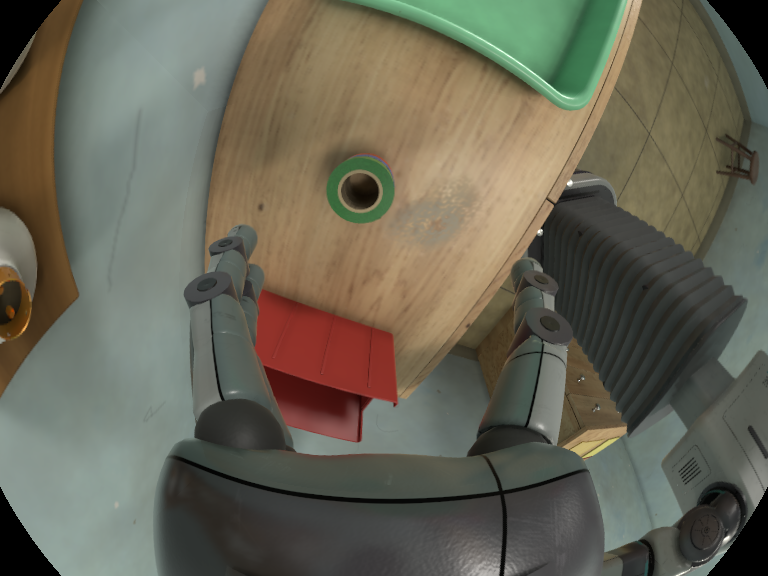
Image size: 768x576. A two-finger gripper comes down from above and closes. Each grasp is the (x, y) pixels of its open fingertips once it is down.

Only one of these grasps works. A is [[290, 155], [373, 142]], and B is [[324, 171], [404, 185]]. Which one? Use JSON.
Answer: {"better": "B", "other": "slips"}

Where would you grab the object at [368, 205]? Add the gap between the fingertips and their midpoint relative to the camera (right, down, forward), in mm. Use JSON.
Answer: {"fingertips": [[325, 169], [400, 200]], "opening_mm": 83, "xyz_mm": [-21, -104, 247]}

